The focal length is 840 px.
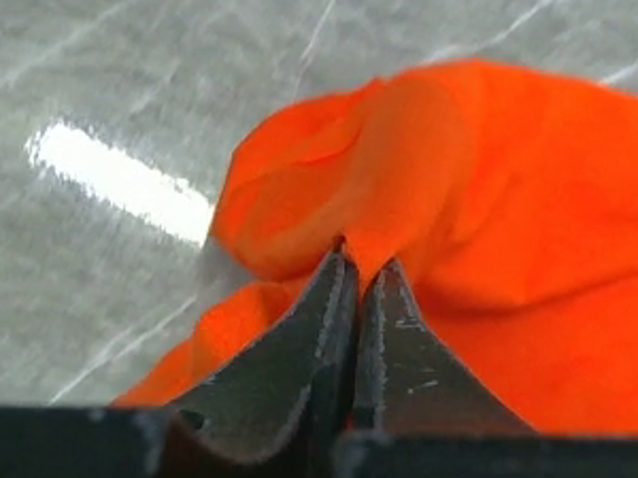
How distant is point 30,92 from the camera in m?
0.316

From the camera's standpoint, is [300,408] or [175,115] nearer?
[300,408]

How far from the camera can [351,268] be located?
13.6cm

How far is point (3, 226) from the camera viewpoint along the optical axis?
1.013 feet

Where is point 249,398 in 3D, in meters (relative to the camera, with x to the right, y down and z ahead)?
(-0.007, 0.016, 0.086)

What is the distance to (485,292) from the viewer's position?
0.315 meters

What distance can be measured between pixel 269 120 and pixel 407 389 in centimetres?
25.0

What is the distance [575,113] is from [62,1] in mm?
207

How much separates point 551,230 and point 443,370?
0.248m

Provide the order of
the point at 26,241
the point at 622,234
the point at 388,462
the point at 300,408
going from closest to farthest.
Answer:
the point at 388,462 < the point at 300,408 < the point at 26,241 < the point at 622,234

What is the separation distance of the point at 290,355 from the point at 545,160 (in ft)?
0.827

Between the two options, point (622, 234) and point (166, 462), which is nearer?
point (166, 462)

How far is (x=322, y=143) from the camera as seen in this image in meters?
0.310

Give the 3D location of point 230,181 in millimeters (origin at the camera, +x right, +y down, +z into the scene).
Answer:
(-33, -22, 319)

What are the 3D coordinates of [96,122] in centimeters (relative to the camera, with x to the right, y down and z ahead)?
(-8.3, -4.4, 31.9)

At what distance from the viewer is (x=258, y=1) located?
33.5cm

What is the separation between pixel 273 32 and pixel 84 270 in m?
0.117

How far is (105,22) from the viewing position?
32.4 centimetres

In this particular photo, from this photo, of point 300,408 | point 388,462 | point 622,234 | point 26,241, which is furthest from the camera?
point 622,234

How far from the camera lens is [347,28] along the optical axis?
1.117 feet

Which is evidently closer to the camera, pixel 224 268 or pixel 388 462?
pixel 388 462

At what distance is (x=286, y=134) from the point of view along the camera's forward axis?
1.053 ft

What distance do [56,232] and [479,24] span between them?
191 millimetres
